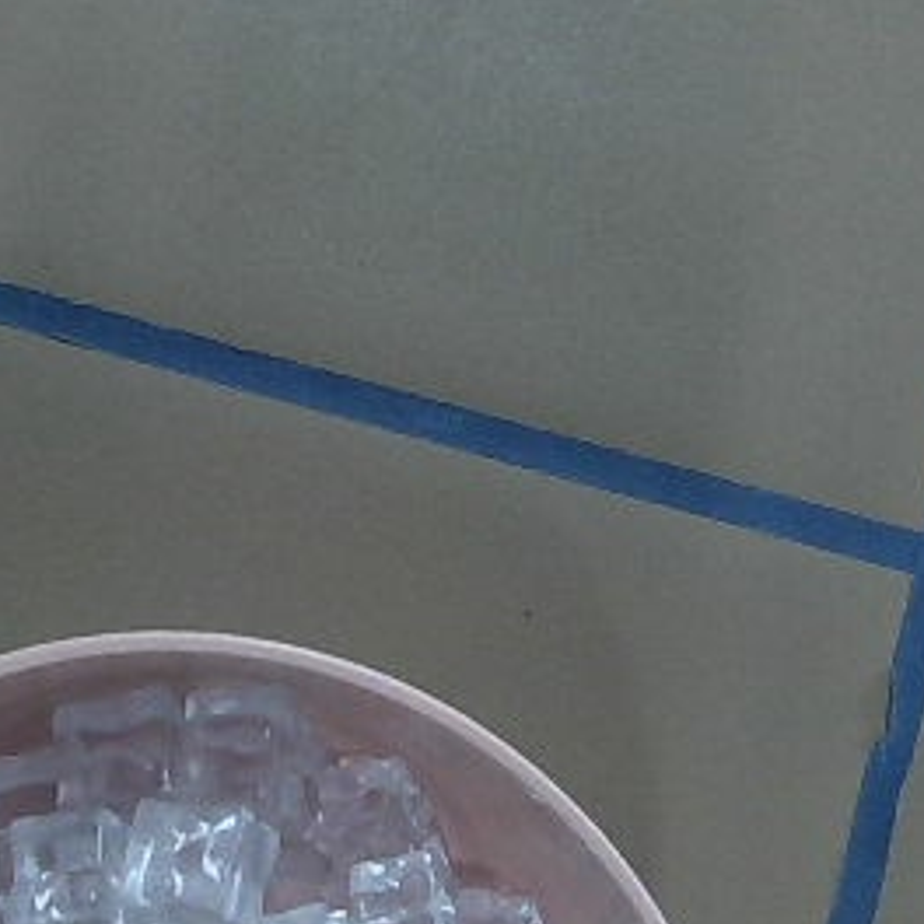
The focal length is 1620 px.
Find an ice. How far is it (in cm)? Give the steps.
Location: (197, 859)
Opposite edges: (124, 861), (267, 874)
Span in the image = √((267 − 124)² + (874 − 861)²) = 144 px
Actual span ≈ 2.8 cm
Distance = focal length × actual span ÷ span in the image = 1620 × 2.8 ÷ 144 = 31.5 cm
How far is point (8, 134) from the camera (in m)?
0.389
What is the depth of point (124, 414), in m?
0.383
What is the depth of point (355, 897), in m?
0.322
